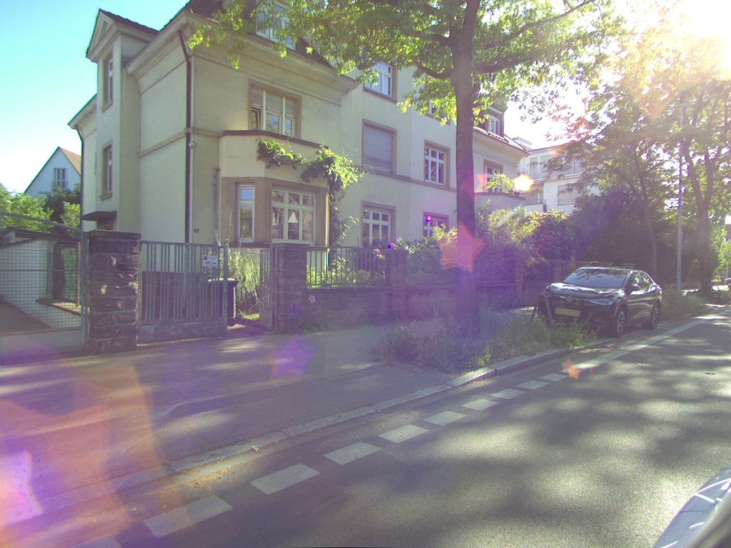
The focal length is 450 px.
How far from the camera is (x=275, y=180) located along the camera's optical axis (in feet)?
44.1

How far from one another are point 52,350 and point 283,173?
8524 millimetres

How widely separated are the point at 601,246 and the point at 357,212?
17.1 m

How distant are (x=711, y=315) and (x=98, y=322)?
1859 cm

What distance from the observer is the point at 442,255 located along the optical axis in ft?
42.9

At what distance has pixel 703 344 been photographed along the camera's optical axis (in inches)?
387

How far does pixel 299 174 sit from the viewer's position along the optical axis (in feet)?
46.1

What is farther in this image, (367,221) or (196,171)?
(367,221)

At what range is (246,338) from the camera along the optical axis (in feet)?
27.2

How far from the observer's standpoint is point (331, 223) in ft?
54.5

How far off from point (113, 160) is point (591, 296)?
15.7 m

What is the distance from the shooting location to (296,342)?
317 inches

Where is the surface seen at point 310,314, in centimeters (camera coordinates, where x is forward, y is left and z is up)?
(961, 118, -83)

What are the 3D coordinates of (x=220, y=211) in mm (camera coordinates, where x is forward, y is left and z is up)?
(13173, 4283, 1770)

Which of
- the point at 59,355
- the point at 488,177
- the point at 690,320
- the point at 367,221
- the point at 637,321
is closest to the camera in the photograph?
the point at 59,355

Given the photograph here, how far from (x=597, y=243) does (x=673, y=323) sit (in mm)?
14705

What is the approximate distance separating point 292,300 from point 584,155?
13947 millimetres

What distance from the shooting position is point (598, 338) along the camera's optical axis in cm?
1036

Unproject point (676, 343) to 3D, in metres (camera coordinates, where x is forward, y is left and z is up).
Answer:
(9.91, -6.55, -1.41)

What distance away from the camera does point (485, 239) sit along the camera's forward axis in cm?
1475

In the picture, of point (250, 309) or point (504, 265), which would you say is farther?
point (504, 265)

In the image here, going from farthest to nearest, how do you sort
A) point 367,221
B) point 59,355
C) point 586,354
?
point 367,221 > point 586,354 > point 59,355

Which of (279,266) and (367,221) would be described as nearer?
(279,266)
